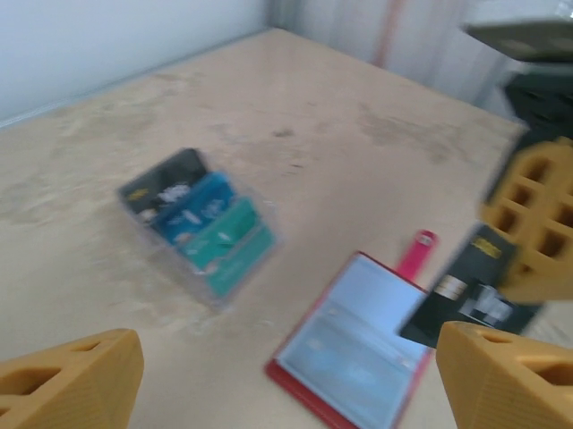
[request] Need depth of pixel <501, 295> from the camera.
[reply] 14.8 cm.
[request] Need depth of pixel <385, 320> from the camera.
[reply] 31.6 cm.
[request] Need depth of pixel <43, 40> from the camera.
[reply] 53.0 cm.
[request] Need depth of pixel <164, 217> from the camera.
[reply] 30.5 cm.
